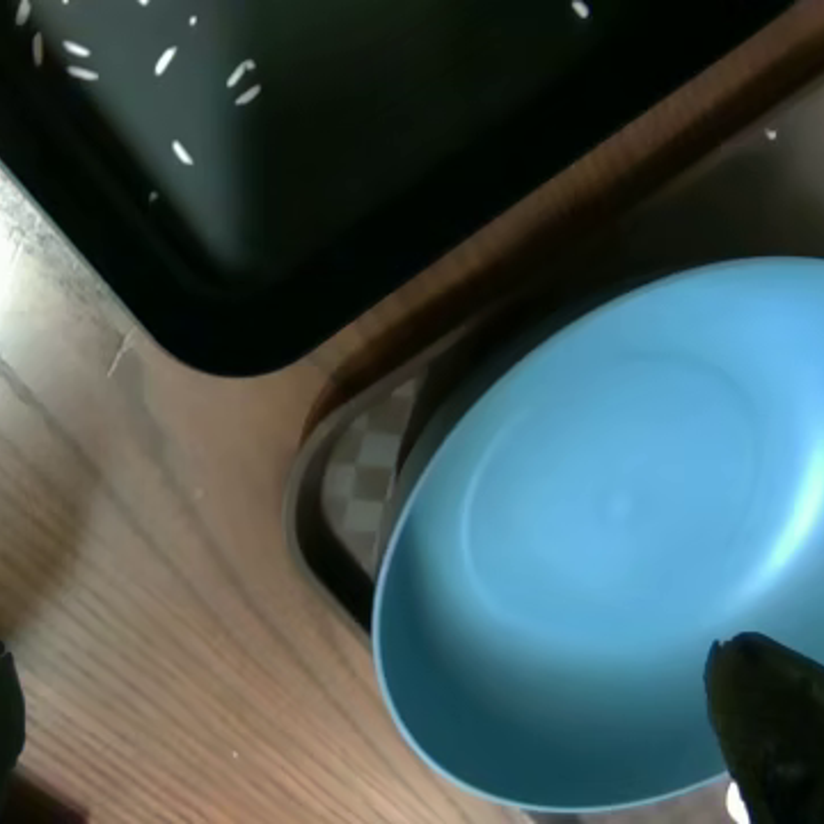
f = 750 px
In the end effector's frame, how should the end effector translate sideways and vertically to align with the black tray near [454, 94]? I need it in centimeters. 2.5 cm to the right / 6.2 cm up
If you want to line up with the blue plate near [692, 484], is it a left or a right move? right
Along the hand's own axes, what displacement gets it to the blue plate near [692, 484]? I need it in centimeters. 12.1 cm to the right / 7.0 cm down / 16.2 cm forward
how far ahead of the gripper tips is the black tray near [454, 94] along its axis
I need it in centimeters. around 14.7 cm
